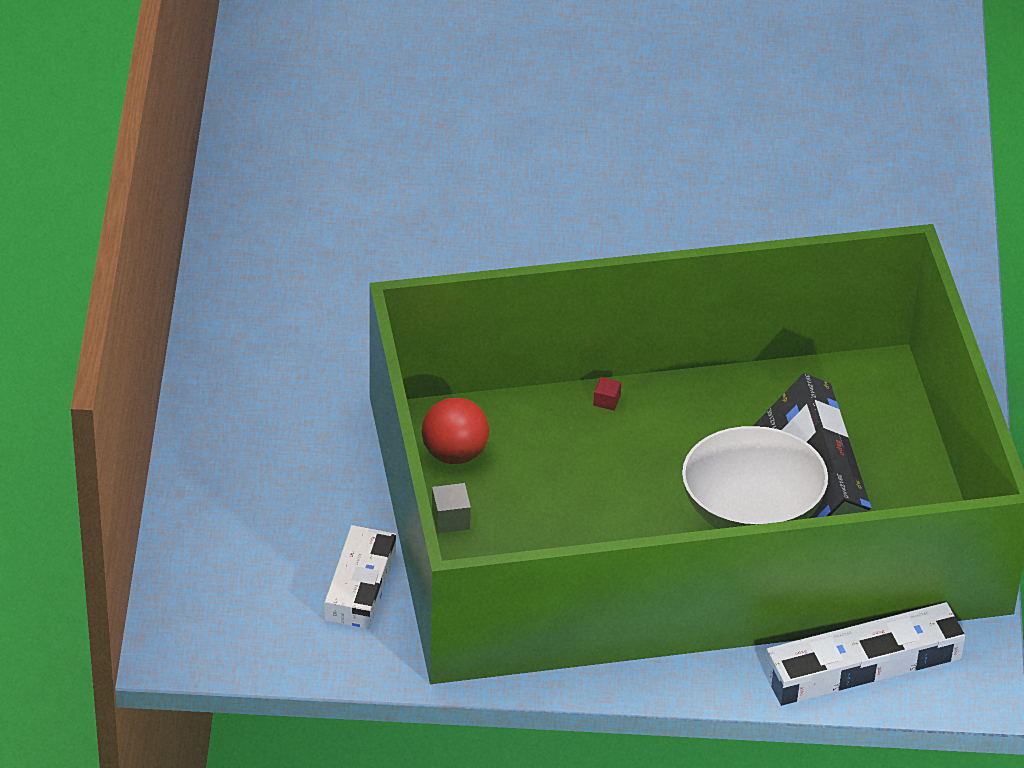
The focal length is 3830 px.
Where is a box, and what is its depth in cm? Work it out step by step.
Position in the image: (864, 653)
Endpoints: (767, 678), (961, 628)
Size in the image = sqrt((961 - 767)**2 + (678 - 628)**2) = 200 px
Actual size ~ 20.2 cm
Depth = focal length * actual size / size in the image = 3830 * 20.2 / 200 = 386.8 cm
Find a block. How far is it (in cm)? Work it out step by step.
Position in the image: (451, 508)
Endpoints: (448, 485), (454, 530)
Size in the image = sqrt((454 - 448)**2 + (530 - 485)**2) = 45 px
Actual size ~ 4.7 cm
Depth = focal length * actual size / size in the image = 3830 * 4.7 / 45 = 400.0 cm
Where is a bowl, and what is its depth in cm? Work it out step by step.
Position in the image: (754, 477)
Endpoints: (684, 483), (825, 466)
Size in the image = sqrt((825 - 684)**2 + (483 - 466)**2) = 142 px
Actual size ~ 14.4 cm
Depth = focal length * actual size / size in the image = 3830 * 14.4 / 142 = 388.4 cm
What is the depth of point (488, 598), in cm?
371.8
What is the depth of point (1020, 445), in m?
5.29
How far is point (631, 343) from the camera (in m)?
4.06
